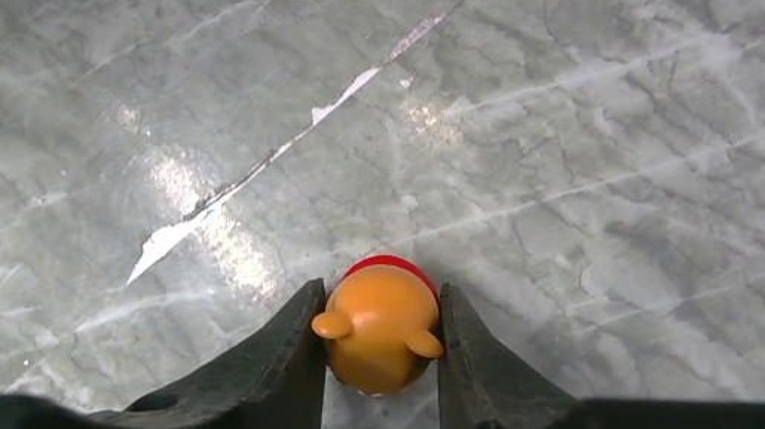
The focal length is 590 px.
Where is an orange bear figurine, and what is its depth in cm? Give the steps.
Location: (378, 324)
Edge pixels: (340, 283), (422, 370)
Apparent size = sqrt((422 - 340)^2 + (370 - 283)^2) = 120 px
Physical size ≈ 2.4 cm
Distance from the camera = focal length * physical size / apparent size = 590 * 2.4 / 120 = 11.8 cm
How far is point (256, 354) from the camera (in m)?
0.095
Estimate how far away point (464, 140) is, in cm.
15.5
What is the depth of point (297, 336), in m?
0.104
